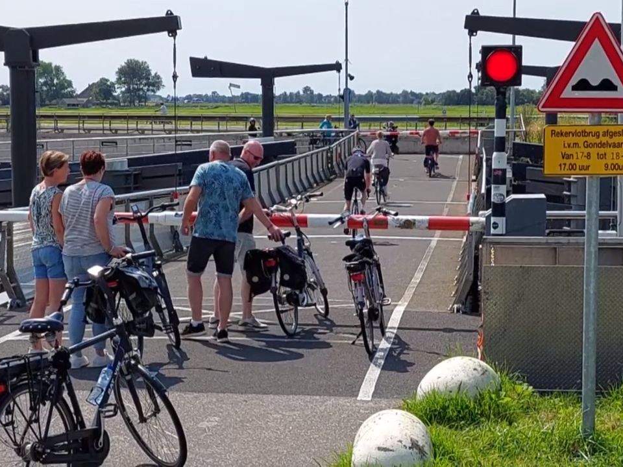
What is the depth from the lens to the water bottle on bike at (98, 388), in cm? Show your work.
Edge pixels: (111, 368), (92, 404)
True size across the line of sight ≈ 23.5 cm
Apparent size = √((111 - 92)² + (404 - 368)²) = 41 px
Focal length ≈ 1120 px
Depth = focal length × true size / apparent size = 1120 × 23.5 / 41 = 642.0 cm
